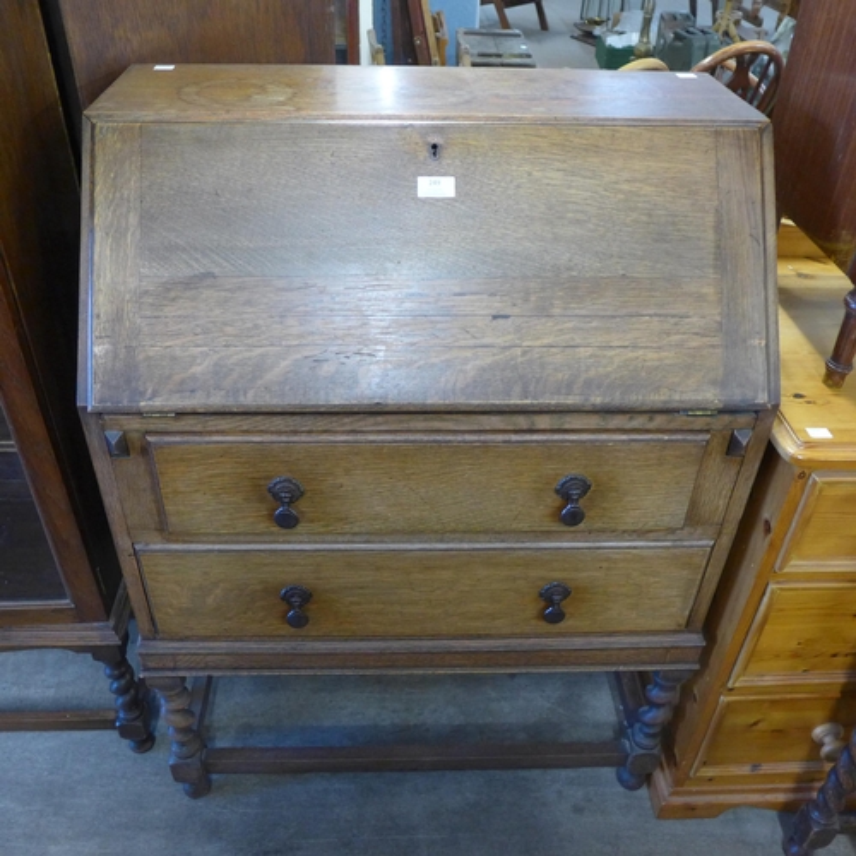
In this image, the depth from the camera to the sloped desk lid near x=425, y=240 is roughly 4.5 ft.
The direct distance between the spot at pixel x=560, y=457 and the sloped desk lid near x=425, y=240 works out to 0.9 ft.
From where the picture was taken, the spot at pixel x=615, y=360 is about 4.4 ft away.
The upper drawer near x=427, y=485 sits 4.6 ft from the camera.
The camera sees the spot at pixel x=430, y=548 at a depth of 4.9 ft.
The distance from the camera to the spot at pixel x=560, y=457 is 4.6 ft.
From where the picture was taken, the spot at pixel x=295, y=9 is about 5.2 ft away.
